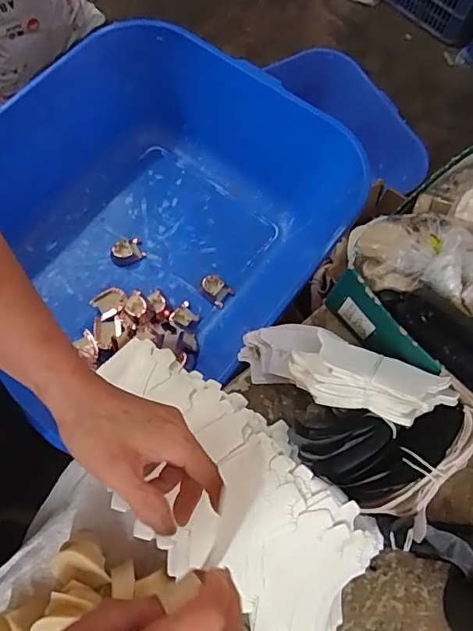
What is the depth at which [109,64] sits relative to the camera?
0.81 meters

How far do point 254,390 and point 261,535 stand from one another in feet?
0.46

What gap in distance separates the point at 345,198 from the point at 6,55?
3.687 ft

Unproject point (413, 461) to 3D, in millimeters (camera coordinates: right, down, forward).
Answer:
(153, 127, 424)

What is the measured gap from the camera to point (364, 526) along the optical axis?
1.455ft

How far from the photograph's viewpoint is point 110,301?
2.579ft

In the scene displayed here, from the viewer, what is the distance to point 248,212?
0.87 meters

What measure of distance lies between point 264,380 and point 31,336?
0.855ft

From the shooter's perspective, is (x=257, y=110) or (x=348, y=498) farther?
(x=257, y=110)

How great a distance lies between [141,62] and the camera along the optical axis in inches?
32.63

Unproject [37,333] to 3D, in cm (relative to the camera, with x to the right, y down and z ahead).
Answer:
(-12.5, 1.1, 30.9)

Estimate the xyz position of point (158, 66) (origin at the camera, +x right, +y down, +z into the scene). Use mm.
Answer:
(-133, -421, 829)

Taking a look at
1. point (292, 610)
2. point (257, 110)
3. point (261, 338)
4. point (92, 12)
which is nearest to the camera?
point (292, 610)

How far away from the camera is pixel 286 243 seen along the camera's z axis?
84.3 centimetres

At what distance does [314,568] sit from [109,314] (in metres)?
0.50

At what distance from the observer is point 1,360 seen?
12.45 inches

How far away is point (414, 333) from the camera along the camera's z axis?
0.45m

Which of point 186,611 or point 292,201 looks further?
point 292,201

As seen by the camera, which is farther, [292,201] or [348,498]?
[292,201]

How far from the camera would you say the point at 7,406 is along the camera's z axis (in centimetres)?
68.3

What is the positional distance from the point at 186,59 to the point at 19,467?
2.230 ft

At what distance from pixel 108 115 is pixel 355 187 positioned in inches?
17.75

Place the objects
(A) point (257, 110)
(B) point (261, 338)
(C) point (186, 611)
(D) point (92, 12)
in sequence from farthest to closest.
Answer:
1. (D) point (92, 12)
2. (A) point (257, 110)
3. (B) point (261, 338)
4. (C) point (186, 611)
